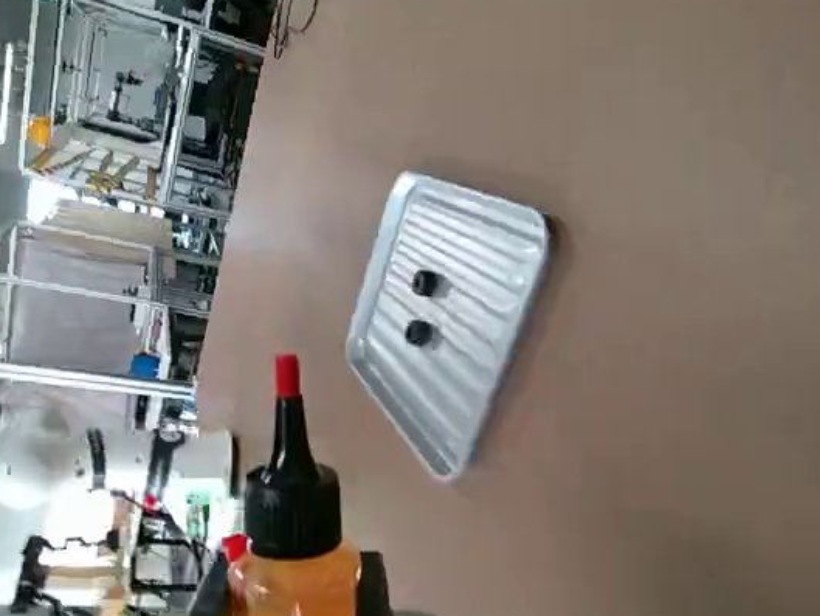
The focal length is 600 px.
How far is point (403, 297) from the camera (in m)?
0.548
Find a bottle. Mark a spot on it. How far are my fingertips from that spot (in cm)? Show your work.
Where the fingertips would meet: at (302, 576), depth: about 15.6 cm
Bottle: at (293, 581), depth: about 12.6 cm
Forward = object depth - fingertip depth = 12.6 - 15.6 = -3.0 cm
Right of the fingertips: about 0.0 cm
Down from the fingertips: about -0.9 cm
Distance = sqrt(forward^2 + right^2 + down^2) = sqrt((-3.0)^2 + 0.0^2 + (-0.9)^2) = 3.1 cm
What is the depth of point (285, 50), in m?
1.206
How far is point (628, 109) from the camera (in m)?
0.333
